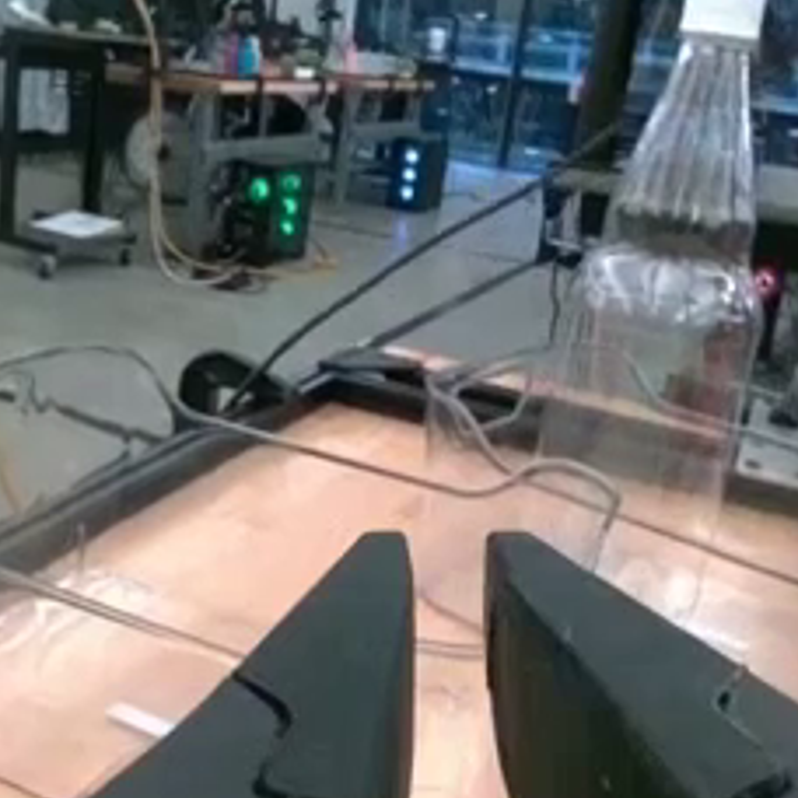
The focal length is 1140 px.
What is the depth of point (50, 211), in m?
5.14
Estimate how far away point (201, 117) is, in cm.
493.7
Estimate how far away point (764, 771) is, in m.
0.06
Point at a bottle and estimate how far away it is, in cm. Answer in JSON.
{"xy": [666, 313], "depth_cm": 44.2}
